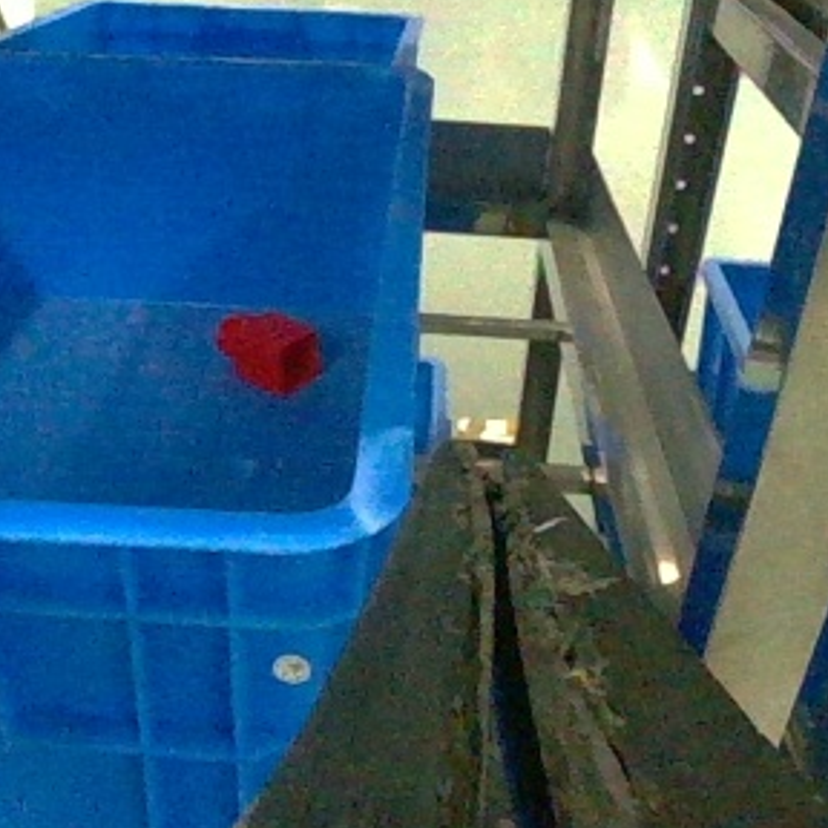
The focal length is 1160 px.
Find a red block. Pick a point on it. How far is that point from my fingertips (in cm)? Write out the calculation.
Where the fingertips would meet: pixel (462, 540), depth ≈ 10.1 cm
Red block: pixel (265, 349), depth ≈ 64.0 cm
Forward = object depth - fingertip depth = 64.0 - 10.1 = 53.9 cm
Right of the fingertips ≈ -6.1 cm
Down from the fingertips ≈ 1.6 cm
Total distance = √(forward² + right² + down²) = √(53.9² + (-6.1)² + 1.6²) = 54.3 cm
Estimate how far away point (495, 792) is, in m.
0.070
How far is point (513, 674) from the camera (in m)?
0.076
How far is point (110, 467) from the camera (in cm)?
58.8
